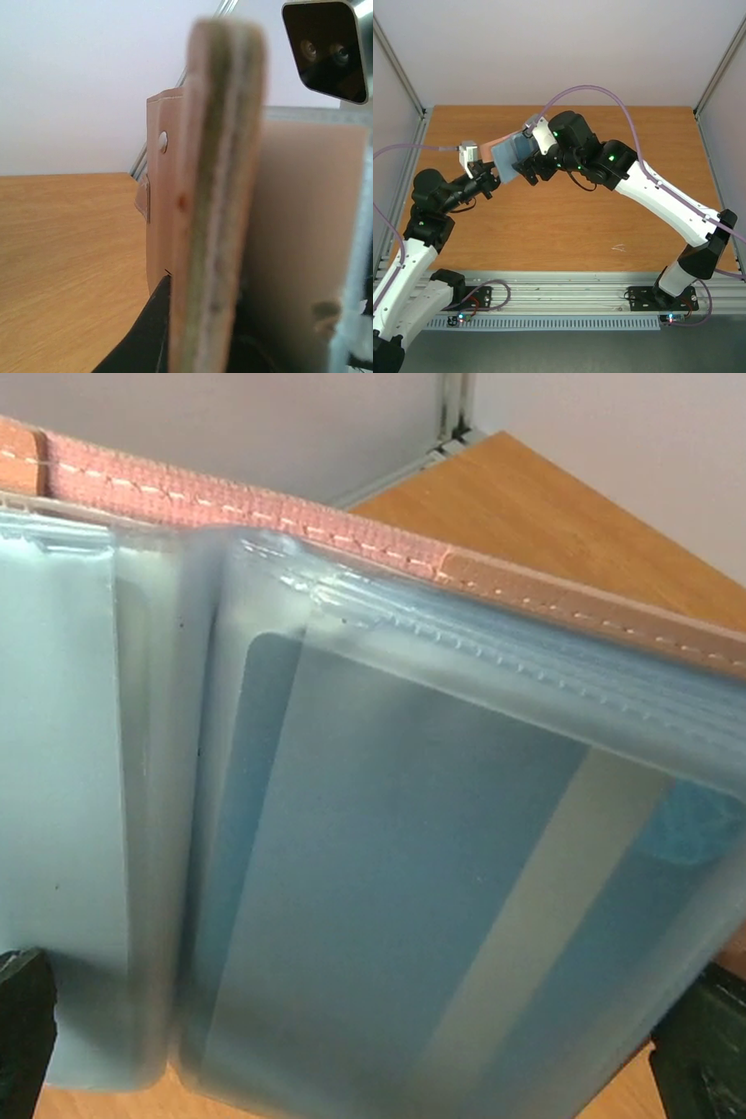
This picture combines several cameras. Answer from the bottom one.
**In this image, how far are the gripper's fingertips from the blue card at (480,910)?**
~1 in

